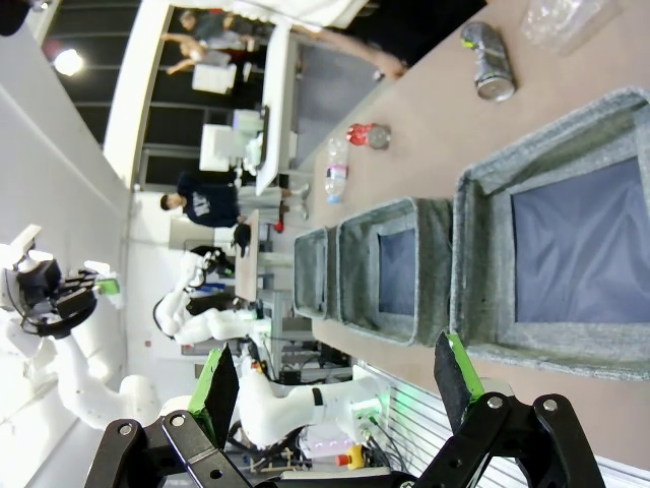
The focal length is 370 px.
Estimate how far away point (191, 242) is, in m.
5.96
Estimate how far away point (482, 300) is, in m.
0.44
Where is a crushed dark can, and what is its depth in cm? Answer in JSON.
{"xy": [495, 80], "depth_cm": 40.1}
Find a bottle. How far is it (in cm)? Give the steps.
Pixel: (337, 162)
Edge pixels: (334, 203), (339, 138)
Span in the image = √((339 - 334)² + (203 - 138)²) = 65 px
Actual span ≈ 17.2 cm
Depth = focal length · actual span / span in the image = 370 · 17.2 / 65 = 97.9 cm
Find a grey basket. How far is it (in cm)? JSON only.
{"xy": [425, 216], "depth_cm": 51.5}
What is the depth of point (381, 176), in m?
0.78
